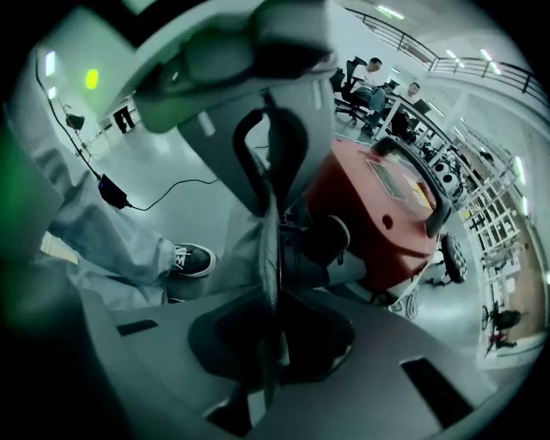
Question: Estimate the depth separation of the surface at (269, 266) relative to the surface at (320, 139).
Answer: About 27 millimeters

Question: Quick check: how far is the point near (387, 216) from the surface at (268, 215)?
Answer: About 92 millimeters

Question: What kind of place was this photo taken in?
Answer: It was taken indoors, in a large, open workspace with a pale, smooth floor.

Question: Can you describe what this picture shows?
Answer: A fisheye view past a dark gripper shows a red machine with a black handle, the leg and dark sneaker of someone standing close by, and people sitting in the background.

